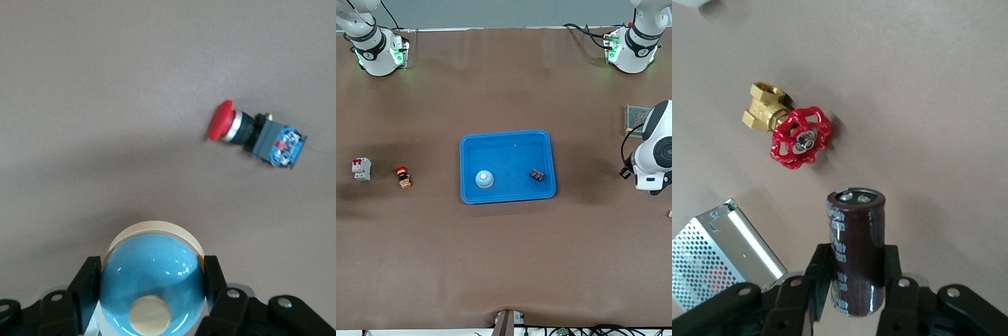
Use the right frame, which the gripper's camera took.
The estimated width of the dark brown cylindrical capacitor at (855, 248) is 1 inch.
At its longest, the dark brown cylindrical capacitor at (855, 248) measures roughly 3 inches.
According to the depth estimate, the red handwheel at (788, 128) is 8 inches from the camera.
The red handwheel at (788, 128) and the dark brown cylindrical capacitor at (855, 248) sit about 4 inches from each other.
